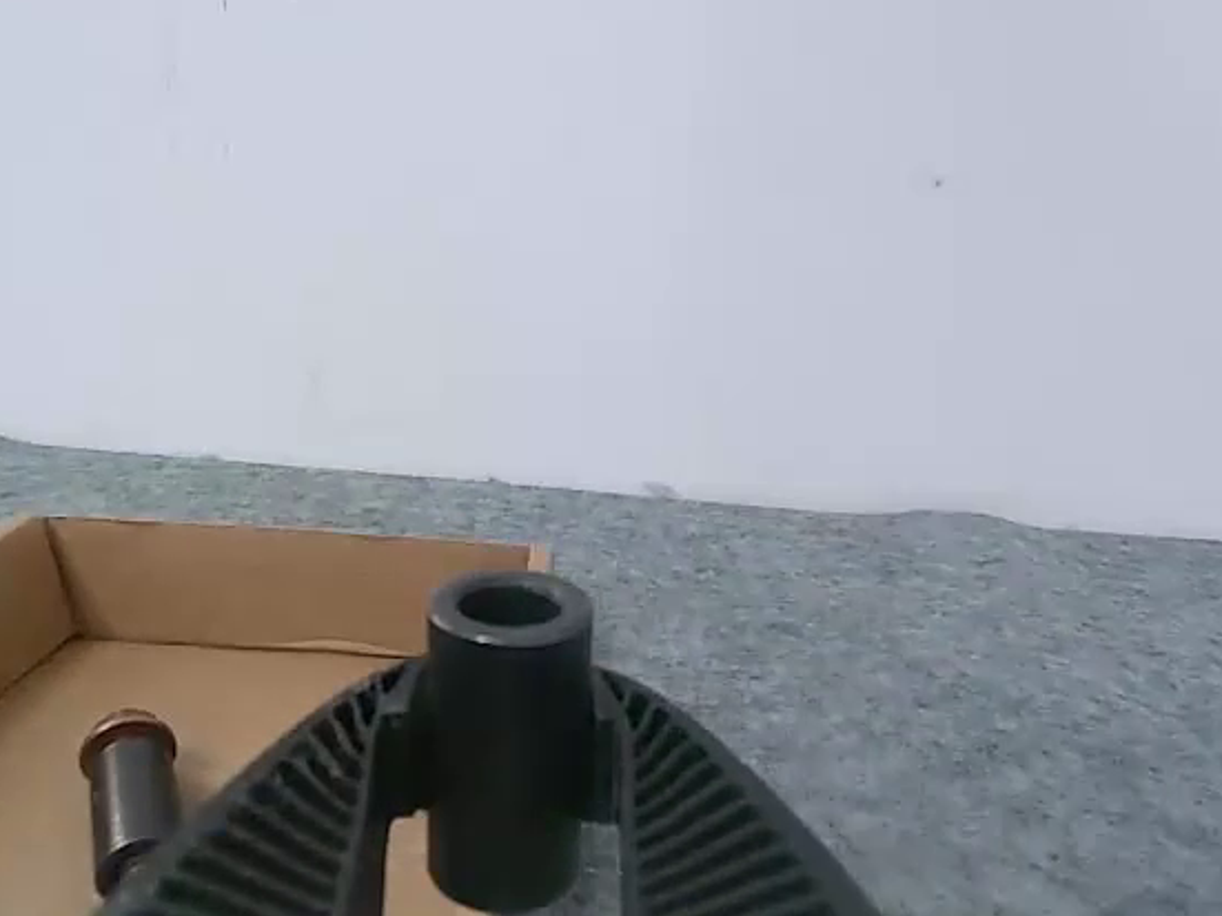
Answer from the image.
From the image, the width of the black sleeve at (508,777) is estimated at 20 mm.
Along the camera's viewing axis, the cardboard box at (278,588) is 291 mm out.
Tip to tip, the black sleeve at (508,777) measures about 39 mm.
